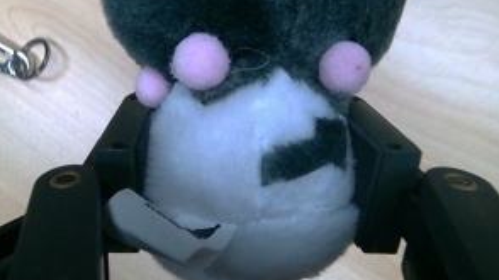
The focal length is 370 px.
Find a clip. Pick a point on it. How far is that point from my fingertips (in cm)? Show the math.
Where the fingertips would meet: pixel (239, 124), depth ≈ 11.2 cm
Clip: pixel (19, 67), depth ≈ 24.6 cm
Ahead = object depth − fingertip depth = 24.6 − 11.2 = 13.4 cm
Right of the fingertips ≈ -13.6 cm
Down from the fingertips ≈ -3.1 cm
Distance = √(ahead² + right² + down²) = √(13.4² + (-13.6)² + (-3.1)²) = 19.3 cm
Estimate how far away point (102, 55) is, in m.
0.243
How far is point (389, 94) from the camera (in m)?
0.223
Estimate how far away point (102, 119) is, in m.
0.243
